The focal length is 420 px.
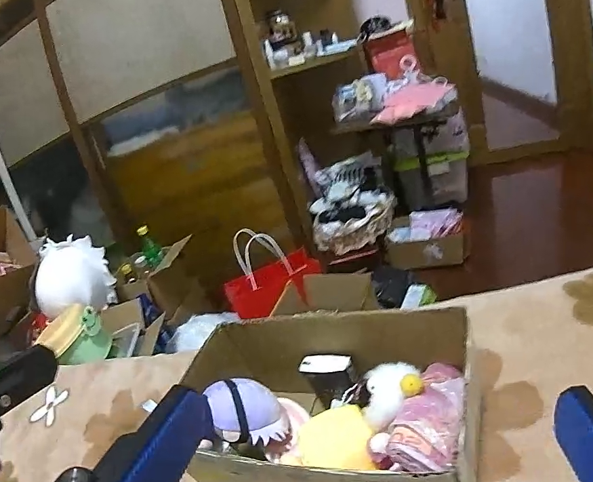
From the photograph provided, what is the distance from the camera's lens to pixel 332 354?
37.5cm

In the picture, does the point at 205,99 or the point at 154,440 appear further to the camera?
the point at 205,99

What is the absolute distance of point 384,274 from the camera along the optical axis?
1.20 m

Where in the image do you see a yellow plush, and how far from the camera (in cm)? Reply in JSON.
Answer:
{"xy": [338, 439], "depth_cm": 28.7}

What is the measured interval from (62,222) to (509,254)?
1824 mm

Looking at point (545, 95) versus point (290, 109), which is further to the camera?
point (545, 95)

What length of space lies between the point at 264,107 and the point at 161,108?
0.43 metres

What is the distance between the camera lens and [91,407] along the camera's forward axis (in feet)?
1.71

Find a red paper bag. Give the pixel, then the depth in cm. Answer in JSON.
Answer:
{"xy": [274, 280], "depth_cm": 96.2}

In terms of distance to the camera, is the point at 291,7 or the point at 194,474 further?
the point at 291,7

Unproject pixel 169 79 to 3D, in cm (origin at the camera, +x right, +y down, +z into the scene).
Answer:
(-42.7, -51.7, 124.6)

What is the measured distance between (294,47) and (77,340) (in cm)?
108.7

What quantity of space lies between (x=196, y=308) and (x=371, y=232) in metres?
0.60

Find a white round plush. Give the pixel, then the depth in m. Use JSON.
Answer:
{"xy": [70, 273], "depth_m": 0.962}

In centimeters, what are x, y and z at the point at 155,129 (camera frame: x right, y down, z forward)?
(-52.8, -40.5, 144.2)

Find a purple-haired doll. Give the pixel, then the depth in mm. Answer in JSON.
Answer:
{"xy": [247, 409], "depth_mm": 304}

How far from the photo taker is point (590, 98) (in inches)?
64.08

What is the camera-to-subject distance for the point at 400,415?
9.90 inches

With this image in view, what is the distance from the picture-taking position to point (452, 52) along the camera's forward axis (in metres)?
1.65

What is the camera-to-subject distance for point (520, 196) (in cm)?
156.0

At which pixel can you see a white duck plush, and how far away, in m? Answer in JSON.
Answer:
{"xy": [389, 385], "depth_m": 0.289}

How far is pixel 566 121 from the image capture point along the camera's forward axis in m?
1.72
